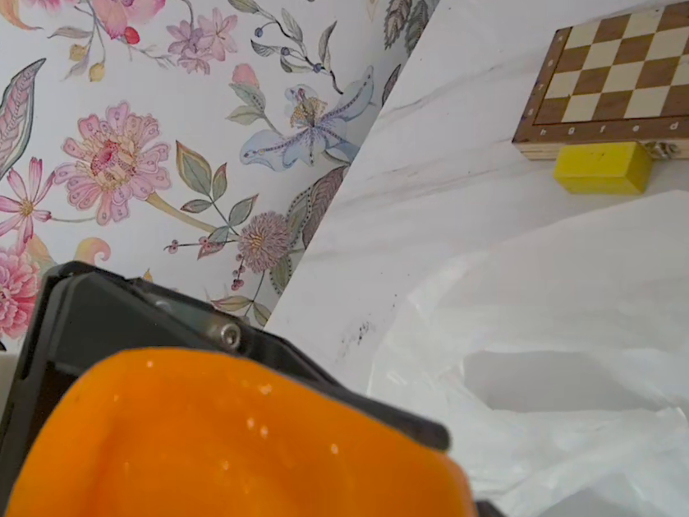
Which one is closer up, the point at (415, 114) or the point at (60, 120)?
the point at (60, 120)
i need the depth for the point at (40, 374)
around 11.6 cm
What is the true 3D distance from the point at (415, 114) to the point at (626, 38)?
around 26.0 cm
